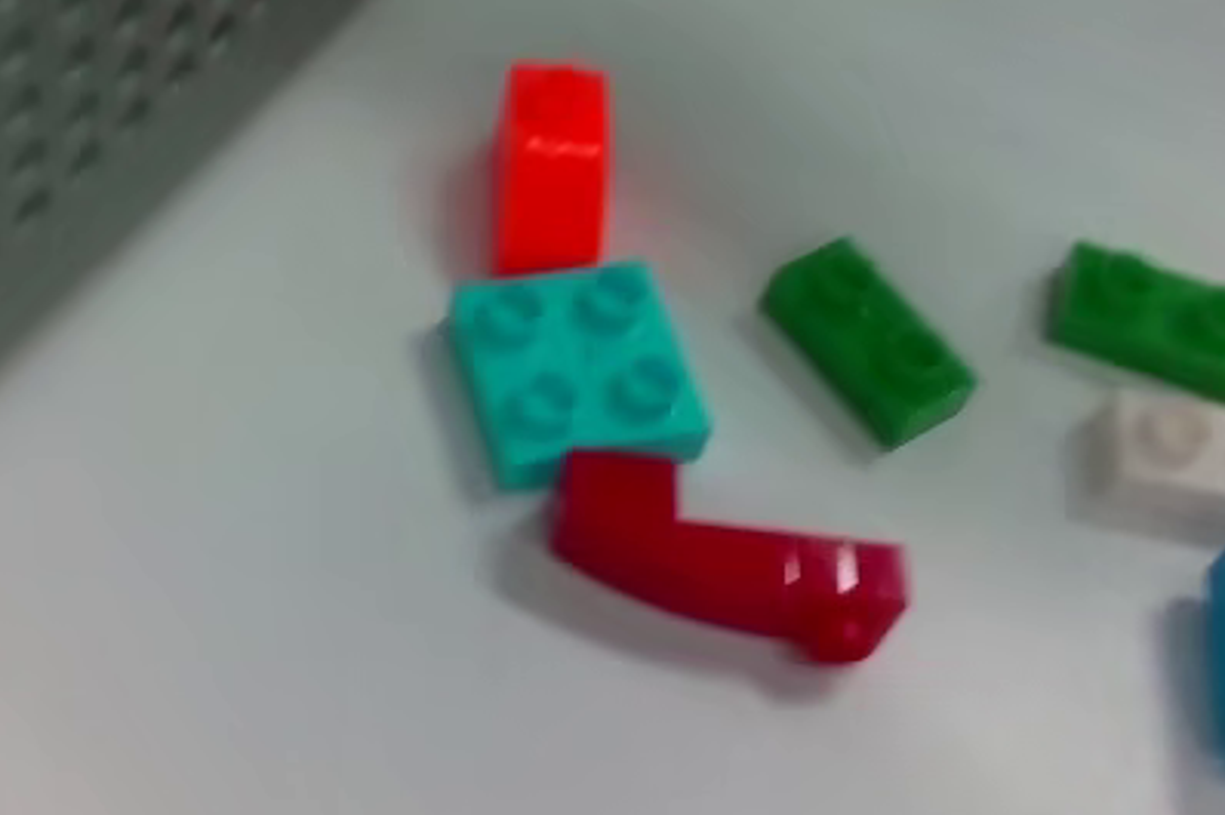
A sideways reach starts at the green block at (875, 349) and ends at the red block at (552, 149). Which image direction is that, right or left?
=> Left
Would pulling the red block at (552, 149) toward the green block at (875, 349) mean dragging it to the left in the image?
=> No
